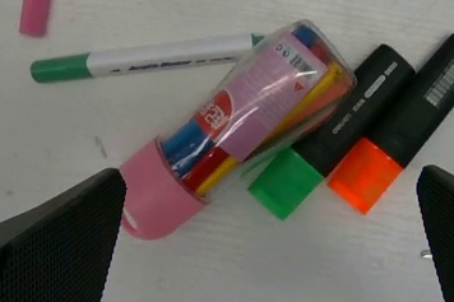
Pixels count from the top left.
Nudging the orange highlighter near (399, 133) sideways with fingers on its left side in the camera's view: toward the gripper or away from the gripper? -> Away from the gripper
In 'from the camera, the green highlighter near (300, 167) is on the ___ of the orange highlighter near (399, 133)', which option is correct, right or left? -> Left
To spot the green highlighter near (300, 167) near the end of an edge-to-edge sweep of the photo, should the sweep begin at the left or right edge? -> Left
